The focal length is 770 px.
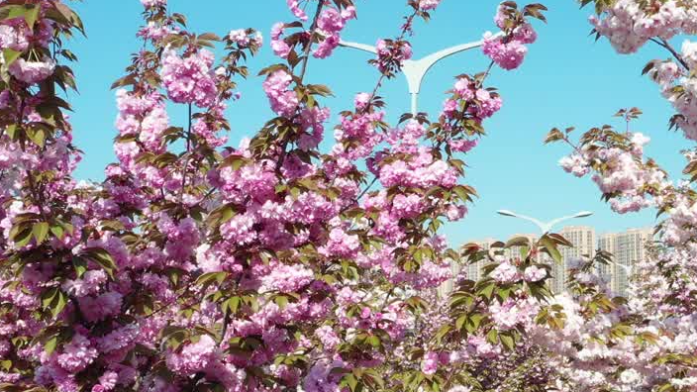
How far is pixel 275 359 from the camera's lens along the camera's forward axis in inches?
187

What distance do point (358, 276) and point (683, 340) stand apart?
2.87 metres

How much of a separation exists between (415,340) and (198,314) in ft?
9.99

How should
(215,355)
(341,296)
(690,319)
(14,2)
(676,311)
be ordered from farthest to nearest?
(676,311) → (690,319) → (341,296) → (215,355) → (14,2)

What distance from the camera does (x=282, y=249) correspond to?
4522mm

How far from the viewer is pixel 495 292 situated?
4.48 meters

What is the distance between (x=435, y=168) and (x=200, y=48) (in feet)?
5.40

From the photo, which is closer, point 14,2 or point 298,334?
point 14,2

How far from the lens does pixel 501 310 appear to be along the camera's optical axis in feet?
16.3

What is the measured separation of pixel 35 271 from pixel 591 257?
4.08 metres

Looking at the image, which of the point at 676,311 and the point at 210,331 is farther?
the point at 676,311

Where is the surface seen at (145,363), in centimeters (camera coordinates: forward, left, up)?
(462, 115, -97)

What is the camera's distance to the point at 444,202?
507 cm

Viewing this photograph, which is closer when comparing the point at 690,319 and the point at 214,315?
the point at 214,315

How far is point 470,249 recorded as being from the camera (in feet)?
15.8

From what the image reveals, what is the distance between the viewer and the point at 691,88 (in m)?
5.77

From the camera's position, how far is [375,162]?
578 centimetres

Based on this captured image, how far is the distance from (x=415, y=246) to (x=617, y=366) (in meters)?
2.59

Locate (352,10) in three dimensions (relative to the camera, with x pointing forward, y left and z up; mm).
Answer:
(4838, -36, 1159)

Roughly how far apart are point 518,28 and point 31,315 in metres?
3.83

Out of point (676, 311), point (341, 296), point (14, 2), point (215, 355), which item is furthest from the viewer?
point (676, 311)

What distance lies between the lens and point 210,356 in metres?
4.27

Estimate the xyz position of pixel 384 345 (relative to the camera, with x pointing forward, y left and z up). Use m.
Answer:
(5.07, -0.24, -0.99)
